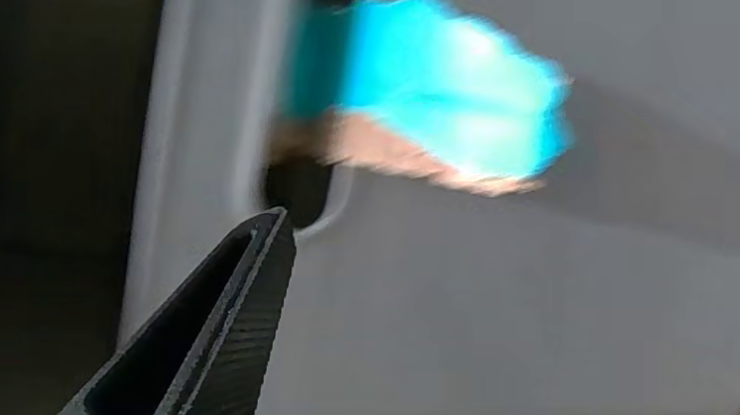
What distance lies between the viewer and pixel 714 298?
27.4 centimetres

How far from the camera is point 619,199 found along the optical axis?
0.24 m

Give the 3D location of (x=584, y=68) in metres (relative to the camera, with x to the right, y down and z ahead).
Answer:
(0.077, -0.050, 0.229)

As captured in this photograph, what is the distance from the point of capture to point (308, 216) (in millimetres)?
196

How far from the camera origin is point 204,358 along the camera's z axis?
91mm

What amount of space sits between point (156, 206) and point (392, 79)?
71 millimetres

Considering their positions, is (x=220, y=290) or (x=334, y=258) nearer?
(x=220, y=290)

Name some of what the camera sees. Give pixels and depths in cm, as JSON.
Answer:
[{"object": "turquoise-and-tan wrapper", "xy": [441, 94], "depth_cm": 16.4}, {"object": "grey tub", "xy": [530, 292], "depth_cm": 23.2}]

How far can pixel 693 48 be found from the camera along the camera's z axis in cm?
24.9

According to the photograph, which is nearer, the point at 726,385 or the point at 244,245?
the point at 244,245

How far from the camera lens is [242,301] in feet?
0.34

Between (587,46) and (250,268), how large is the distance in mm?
168

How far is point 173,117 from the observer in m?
0.18

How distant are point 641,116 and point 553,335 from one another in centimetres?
9.2

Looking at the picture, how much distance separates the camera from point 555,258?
0.769ft

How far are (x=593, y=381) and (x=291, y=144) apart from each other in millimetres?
156

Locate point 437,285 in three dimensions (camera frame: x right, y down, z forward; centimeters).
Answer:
(2.3, 2.6, 21.7)

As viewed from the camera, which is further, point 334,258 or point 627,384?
point 627,384
